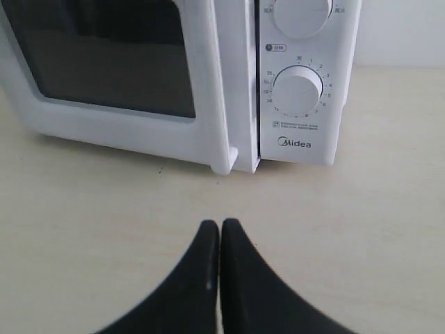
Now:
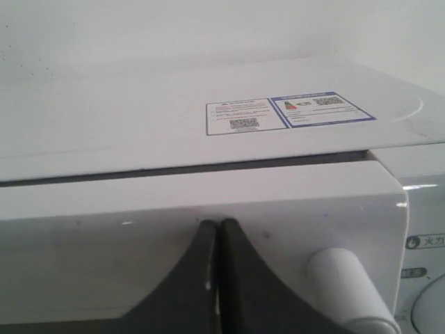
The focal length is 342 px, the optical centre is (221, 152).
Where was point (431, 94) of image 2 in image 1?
out of view
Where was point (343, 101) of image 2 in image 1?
out of view
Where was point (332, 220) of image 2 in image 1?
out of view
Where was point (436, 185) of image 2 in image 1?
out of view
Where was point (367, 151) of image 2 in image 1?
out of view
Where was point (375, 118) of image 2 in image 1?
out of view
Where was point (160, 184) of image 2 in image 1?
out of view
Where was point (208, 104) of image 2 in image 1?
out of view
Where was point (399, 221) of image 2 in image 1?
out of view
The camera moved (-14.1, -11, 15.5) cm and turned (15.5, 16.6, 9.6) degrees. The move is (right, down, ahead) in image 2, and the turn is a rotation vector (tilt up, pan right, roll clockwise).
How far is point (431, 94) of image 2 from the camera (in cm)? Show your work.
Same point in image 1: out of view, so can't triangulate
Estimated depth ≈ 21.5 cm
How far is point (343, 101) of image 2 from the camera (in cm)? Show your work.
Same point in image 1: out of view, so can't triangulate
Estimated depth ≈ 21.9 cm
